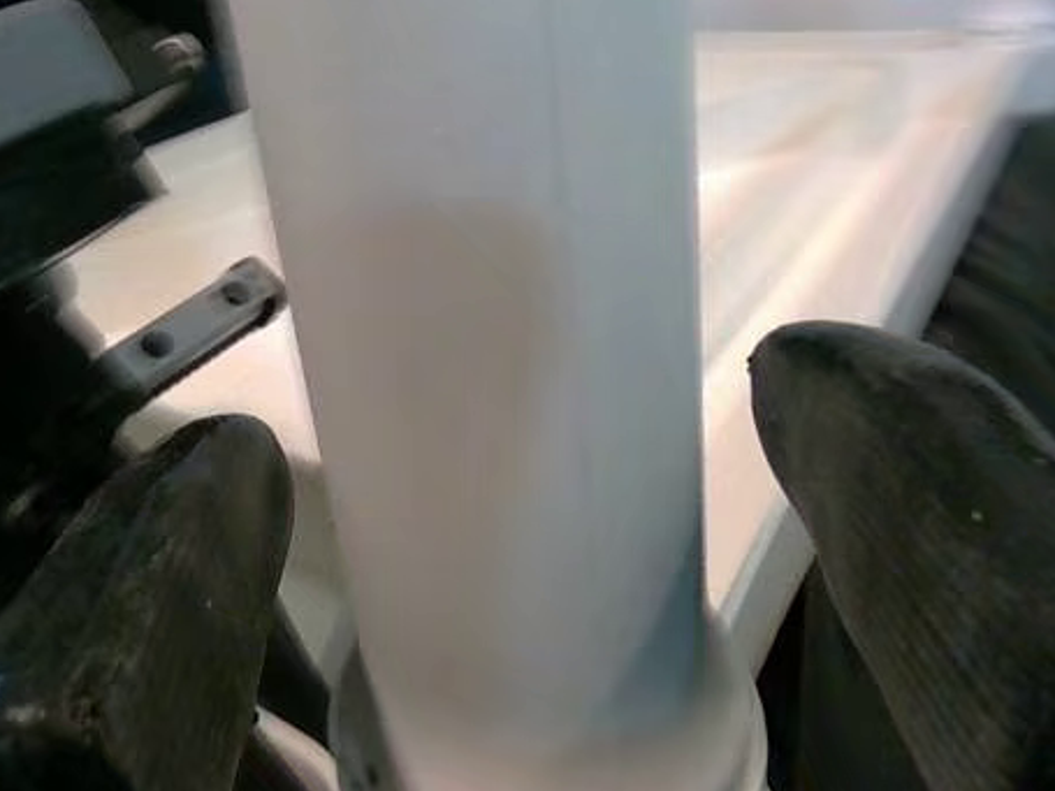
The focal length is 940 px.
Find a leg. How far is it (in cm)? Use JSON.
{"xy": [455, 223], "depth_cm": 8.0}
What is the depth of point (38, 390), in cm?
12.2
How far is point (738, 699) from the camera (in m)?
0.105
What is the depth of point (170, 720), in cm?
6.3
